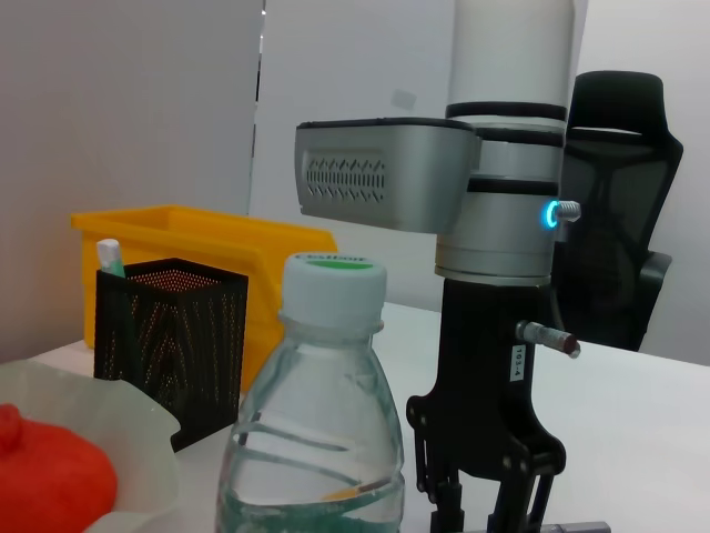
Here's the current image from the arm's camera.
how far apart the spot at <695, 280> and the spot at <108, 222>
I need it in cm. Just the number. 224.5
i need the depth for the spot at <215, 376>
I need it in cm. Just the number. 45.9
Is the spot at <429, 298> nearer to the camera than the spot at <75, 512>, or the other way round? spot at <75, 512>
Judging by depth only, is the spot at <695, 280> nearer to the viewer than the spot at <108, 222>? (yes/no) no
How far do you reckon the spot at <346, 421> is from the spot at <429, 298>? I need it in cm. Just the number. 71.1
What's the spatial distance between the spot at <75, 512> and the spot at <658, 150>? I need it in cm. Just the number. 218.7
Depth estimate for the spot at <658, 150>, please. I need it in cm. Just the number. 213.4
